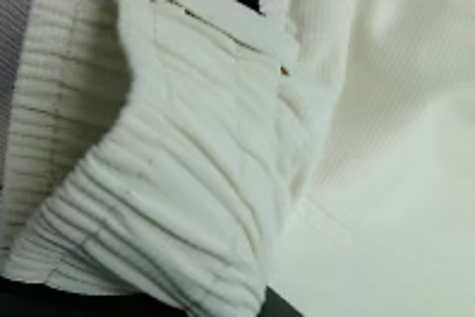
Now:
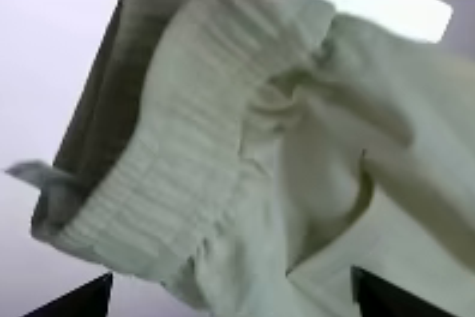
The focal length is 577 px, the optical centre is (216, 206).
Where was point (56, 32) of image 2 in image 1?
out of view
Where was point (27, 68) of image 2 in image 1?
out of view
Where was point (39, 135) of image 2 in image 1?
out of view
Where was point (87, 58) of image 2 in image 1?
out of view
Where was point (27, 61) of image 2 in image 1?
out of view
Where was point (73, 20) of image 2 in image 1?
out of view
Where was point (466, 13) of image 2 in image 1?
out of view
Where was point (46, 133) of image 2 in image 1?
out of view
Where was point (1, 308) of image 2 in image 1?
out of view
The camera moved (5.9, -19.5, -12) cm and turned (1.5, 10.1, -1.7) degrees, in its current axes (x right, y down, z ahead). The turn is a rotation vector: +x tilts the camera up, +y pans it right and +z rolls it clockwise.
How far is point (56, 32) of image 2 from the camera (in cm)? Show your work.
Match in image 1: out of view, so can't triangulate
Estimated depth ≈ 26.4 cm
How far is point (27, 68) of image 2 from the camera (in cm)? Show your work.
Match in image 1: out of view, so can't triangulate
Estimated depth ≈ 26.5 cm
